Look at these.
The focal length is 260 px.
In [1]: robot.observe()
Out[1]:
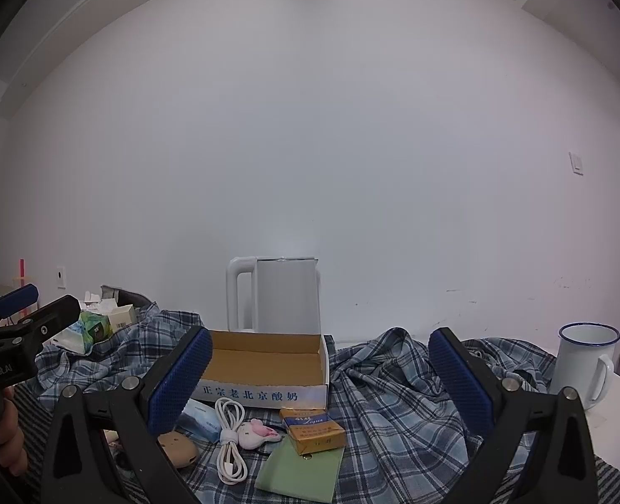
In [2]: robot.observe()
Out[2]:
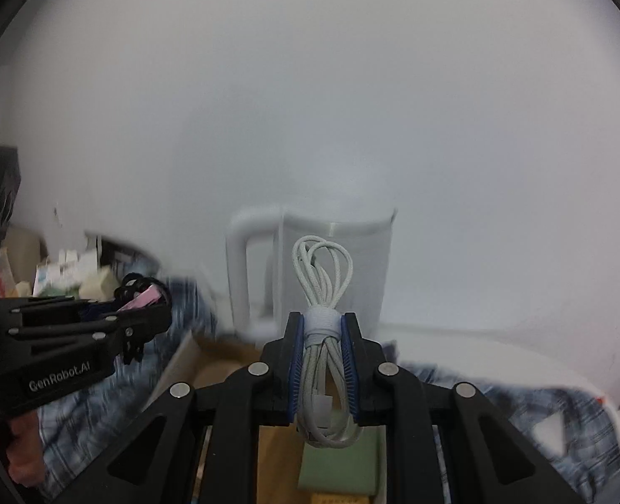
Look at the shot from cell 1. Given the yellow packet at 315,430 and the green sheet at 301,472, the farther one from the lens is the yellow packet.
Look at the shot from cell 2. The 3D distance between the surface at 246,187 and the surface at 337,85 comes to 8.2 in.
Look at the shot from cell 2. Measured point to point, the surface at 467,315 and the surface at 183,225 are 21.4 in apart.
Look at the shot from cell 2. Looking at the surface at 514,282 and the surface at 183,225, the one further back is the surface at 183,225.
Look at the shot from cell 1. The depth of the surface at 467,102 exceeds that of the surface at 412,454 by 15.6 in.
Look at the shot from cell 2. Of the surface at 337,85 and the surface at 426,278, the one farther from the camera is the surface at 426,278.
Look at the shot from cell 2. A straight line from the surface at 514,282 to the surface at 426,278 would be 6.8 in long.
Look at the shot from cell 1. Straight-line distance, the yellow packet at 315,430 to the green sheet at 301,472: 2.1 in.
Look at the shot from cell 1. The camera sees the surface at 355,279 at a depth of 23.7 in.
